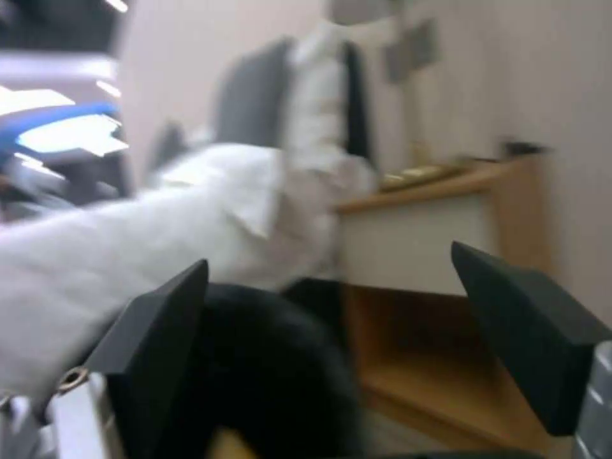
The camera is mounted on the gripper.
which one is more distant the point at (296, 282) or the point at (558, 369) the point at (296, 282)
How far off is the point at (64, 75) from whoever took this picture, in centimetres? approximately 424.4 cm
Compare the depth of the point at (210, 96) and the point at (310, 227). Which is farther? the point at (210, 96)
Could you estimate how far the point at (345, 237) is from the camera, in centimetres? approximately 78.8 cm
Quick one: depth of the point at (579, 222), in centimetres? approximately 69.4 cm
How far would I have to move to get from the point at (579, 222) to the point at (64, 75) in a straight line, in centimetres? approximately 549.5 cm
